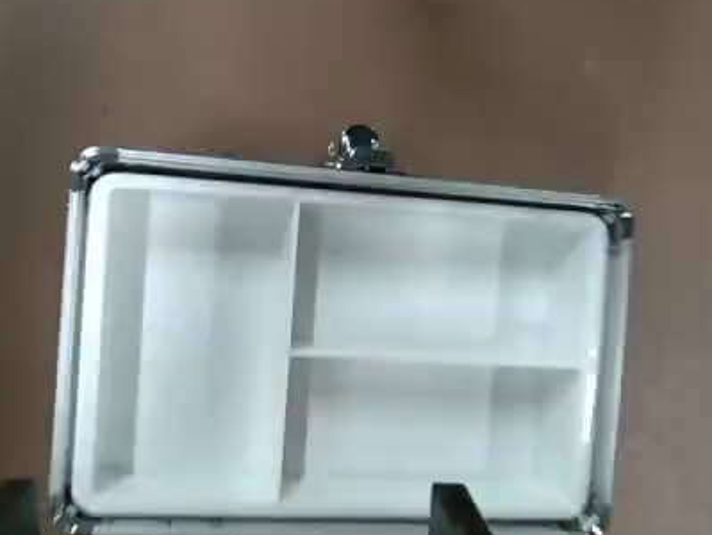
Tell me the distance from the viewpoint to the surface at [191, 518]. Report lengths in cm.
The camera is 29.0 cm from the surface at [191, 518].
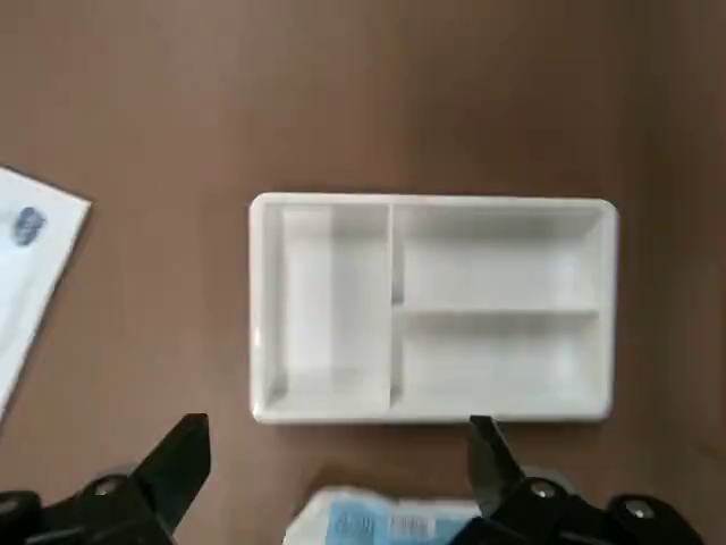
Tell me the distance from the viewpoint to the surface at [390, 355]. Report lengths in cm.
The camera is 31.0 cm from the surface at [390, 355].
